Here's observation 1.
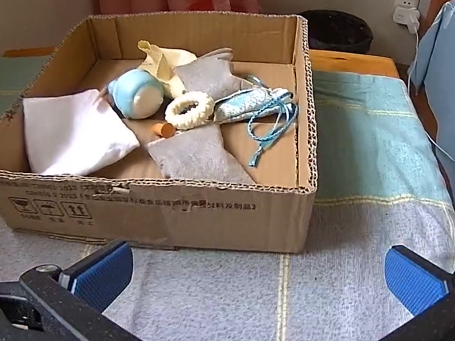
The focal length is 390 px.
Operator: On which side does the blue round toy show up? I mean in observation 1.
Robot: left
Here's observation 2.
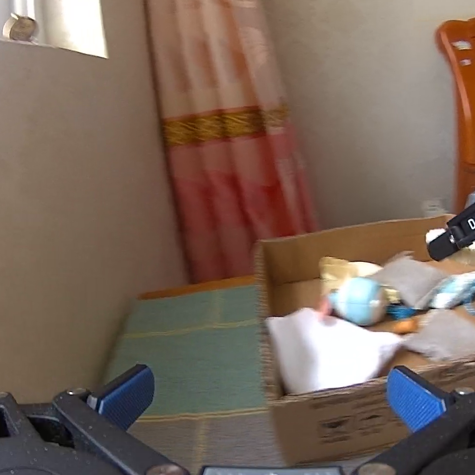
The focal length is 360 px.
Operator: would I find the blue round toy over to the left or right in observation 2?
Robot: right
